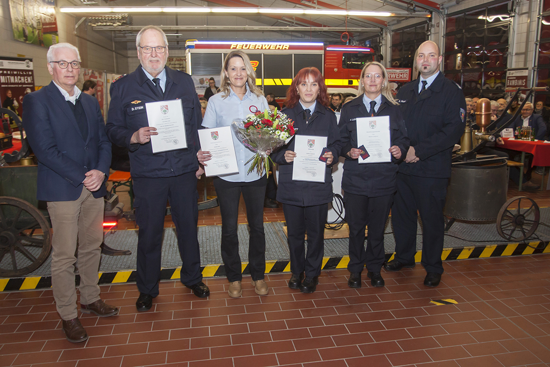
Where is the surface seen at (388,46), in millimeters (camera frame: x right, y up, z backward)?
(5605, 6783, -19078)

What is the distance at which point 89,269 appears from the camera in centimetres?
301

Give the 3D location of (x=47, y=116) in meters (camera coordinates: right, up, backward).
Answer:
(-1.55, 0.46, -2.64)

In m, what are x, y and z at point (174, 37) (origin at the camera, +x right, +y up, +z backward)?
(-5.68, 8.25, -21.81)

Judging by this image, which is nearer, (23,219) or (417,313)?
(417,313)

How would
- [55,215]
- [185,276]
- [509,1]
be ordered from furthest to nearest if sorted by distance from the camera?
1. [509,1]
2. [185,276]
3. [55,215]

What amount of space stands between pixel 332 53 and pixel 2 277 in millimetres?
12129

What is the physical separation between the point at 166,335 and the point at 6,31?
9.74m

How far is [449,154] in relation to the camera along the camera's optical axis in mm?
3543

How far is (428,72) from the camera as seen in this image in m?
3.46

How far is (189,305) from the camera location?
10.7 feet

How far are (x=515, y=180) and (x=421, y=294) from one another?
6.02 meters

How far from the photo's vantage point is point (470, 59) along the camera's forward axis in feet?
43.7

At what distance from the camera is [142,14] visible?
46.8 ft

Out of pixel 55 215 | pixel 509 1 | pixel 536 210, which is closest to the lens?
pixel 55 215

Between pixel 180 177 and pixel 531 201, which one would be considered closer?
pixel 180 177

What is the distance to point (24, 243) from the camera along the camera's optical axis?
4492 mm

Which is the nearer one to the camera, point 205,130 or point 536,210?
point 205,130

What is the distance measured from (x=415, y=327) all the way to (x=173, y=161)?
2240 mm

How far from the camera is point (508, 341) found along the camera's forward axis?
2730mm

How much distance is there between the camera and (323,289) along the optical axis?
11.6 ft

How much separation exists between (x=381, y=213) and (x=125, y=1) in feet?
60.3

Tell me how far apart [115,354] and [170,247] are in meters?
1.78
